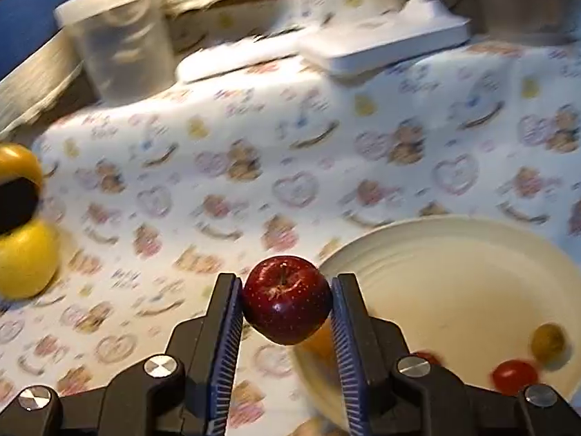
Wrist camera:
- Which is at a greater distance from the camera, the cream plate seen at column 466, row 264 or the citrus seen at column 5, row 164? Answer in a sentence.
- The farther one is the cream plate.
- What gripper opening do I need for the small red apple seen at column 287, row 309? Tell me briefly.
- Something like 2.6 cm.
- Can you tell me whether the small red apple seen at column 287, row 309 or the white desk lamp seen at column 390, row 43 is closer to the camera? Answer in a sentence.
- The small red apple is the nearer one.
